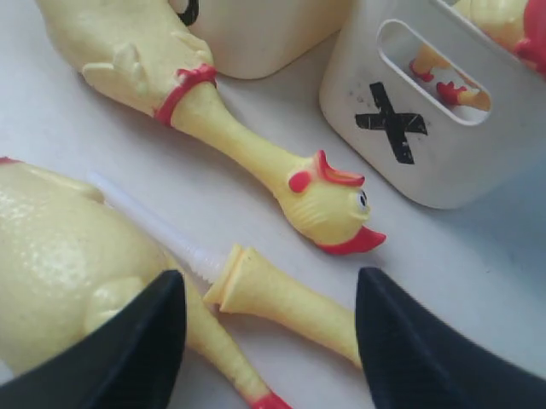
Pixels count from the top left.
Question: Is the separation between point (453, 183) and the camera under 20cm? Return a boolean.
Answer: false

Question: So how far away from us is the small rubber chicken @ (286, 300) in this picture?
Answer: Its depth is about 23.2cm.

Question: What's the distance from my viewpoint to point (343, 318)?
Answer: It's about 23.7cm away.

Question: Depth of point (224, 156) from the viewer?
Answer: The depth is 31.5cm.

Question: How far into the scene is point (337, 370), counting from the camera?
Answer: Roughly 25.6cm.

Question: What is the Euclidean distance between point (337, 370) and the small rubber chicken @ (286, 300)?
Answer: They're about 6.3cm apart.

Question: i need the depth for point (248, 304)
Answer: Roughly 23.1cm from the viewpoint.

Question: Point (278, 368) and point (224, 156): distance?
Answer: I'd say 15.1cm.

